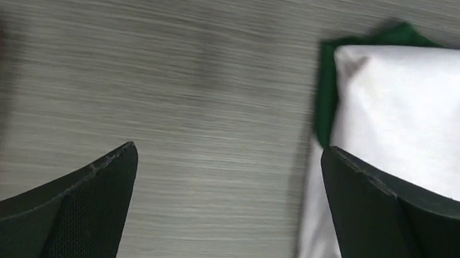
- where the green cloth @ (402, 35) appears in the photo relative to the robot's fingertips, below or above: above
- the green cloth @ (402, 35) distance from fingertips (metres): 0.176
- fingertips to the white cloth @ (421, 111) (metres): 0.167
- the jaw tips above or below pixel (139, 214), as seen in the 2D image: above
